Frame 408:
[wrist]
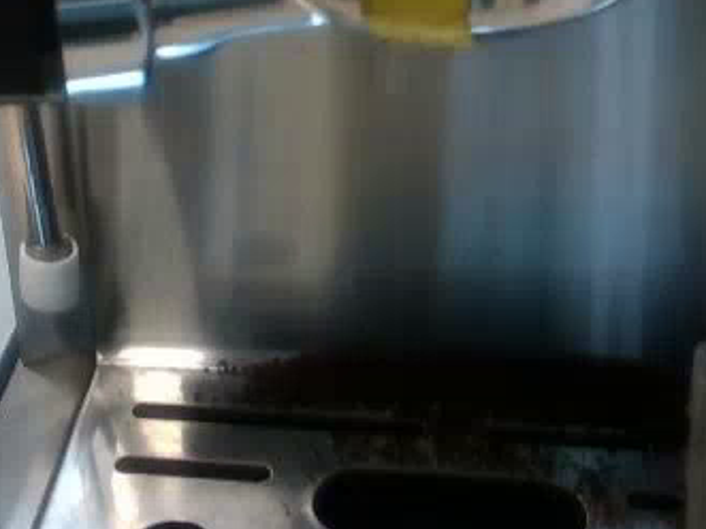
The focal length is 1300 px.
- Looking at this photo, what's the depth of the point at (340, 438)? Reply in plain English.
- The camera sees the point at (340, 438) at a depth of 293 mm.
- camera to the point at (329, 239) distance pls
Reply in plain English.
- From the lens, the point at (329, 239) is about 293 mm away.
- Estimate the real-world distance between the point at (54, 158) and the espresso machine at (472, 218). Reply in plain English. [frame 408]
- The distance from the point at (54, 158) to the espresso machine at (472, 218) is 92 mm.
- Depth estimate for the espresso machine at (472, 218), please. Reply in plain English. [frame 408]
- The z-distance from the camera to the espresso machine at (472, 218) is 286 mm.
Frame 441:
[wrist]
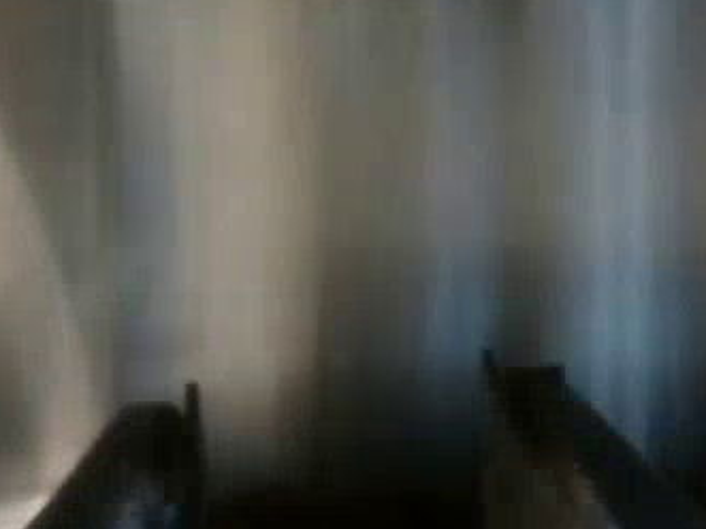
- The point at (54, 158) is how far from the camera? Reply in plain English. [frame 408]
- The camera is separated from the point at (54, 158) by 279 mm.
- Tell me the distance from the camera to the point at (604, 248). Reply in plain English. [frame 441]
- Along the camera's viewing axis, the point at (604, 248) is 193 mm out.
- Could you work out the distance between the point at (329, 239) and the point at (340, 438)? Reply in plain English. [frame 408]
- A straight line from the point at (329, 239) to the point at (340, 438) would be 45 mm long.
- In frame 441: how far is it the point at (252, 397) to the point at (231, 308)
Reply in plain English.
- The point at (252, 397) and the point at (231, 308) sit about 18 mm from each other.
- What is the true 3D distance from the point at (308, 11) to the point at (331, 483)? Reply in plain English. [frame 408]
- The actual distance between the point at (308, 11) and the point at (331, 483) is close to 128 mm.
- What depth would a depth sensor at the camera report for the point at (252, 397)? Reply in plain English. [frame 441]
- Relative to the camera, the point at (252, 397) sits at a depth of 212 mm.
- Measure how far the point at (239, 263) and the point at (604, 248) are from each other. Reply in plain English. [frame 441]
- Going straight from the point at (239, 263) to the point at (604, 248) covers 54 mm.
